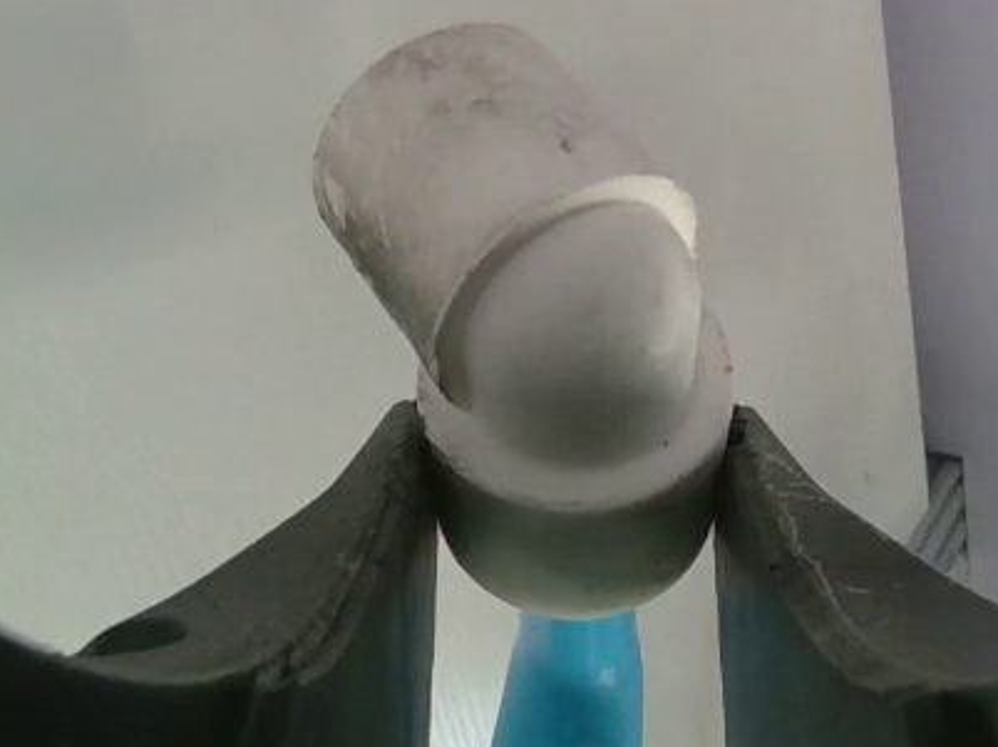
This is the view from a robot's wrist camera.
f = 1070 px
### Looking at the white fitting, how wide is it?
My estimate is 32 millimetres.

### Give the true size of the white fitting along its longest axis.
I'd put the white fitting at 74 millimetres.

